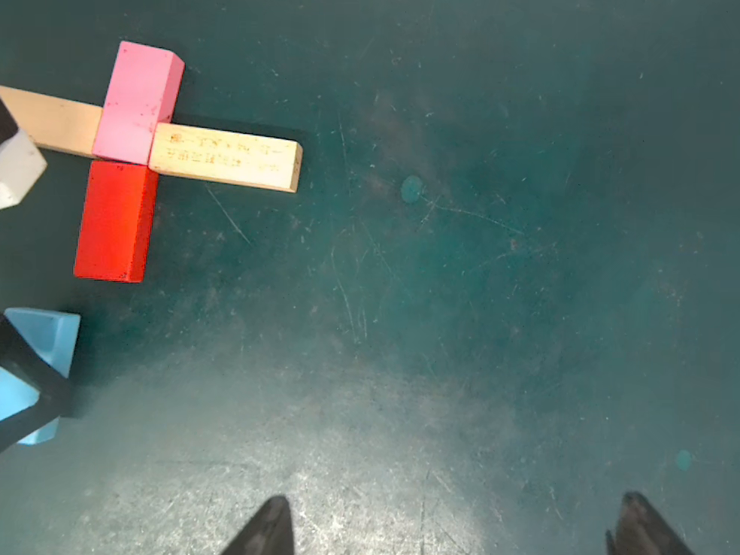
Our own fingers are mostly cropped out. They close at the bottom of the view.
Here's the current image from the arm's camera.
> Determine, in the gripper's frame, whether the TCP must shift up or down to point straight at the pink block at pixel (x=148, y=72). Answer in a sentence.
It's up.
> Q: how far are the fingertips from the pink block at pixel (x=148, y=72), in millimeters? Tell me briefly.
Estimated at 284 millimetres.
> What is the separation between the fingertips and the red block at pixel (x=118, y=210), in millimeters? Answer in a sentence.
It measures 257 millimetres.
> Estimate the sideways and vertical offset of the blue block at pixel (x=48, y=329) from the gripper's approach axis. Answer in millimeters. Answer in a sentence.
Move 201 millimetres to the left and 64 millimetres down.
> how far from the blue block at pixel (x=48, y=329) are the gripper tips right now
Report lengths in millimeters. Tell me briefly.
258 millimetres.
